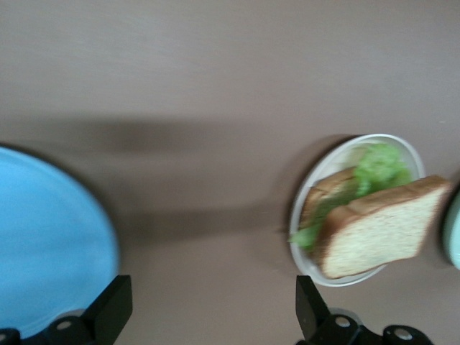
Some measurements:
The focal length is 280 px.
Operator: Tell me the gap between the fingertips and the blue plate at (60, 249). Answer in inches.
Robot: 6.3 inches
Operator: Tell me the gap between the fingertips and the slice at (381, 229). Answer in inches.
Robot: 8.2 inches
